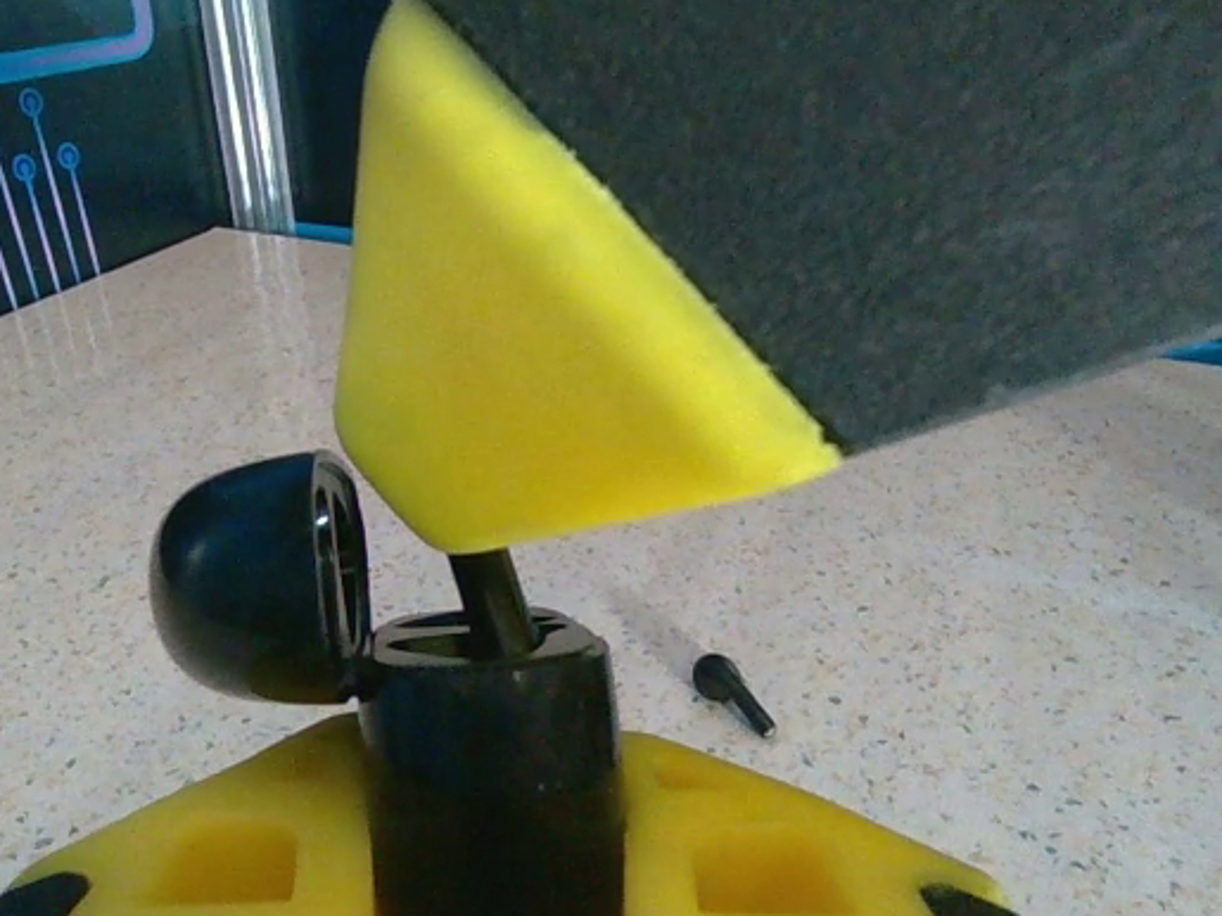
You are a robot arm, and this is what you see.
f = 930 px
Input: Across, is the domed lid @ [257, 580] bigger than 0.7 cm? Answer yes or no.
Output: yes
Input: Which object has the greater depth, the domed lid @ [257, 580] or the table @ [15, 492]?
Output: table
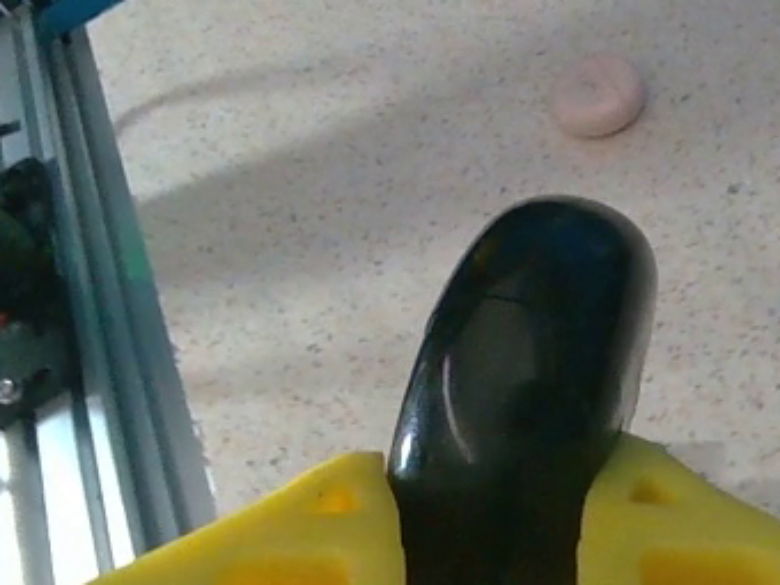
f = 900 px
Input: Across, is the small closed pale pink case @ [595, 92] bigger than 10 cm? Answer yes or no.
Output: no
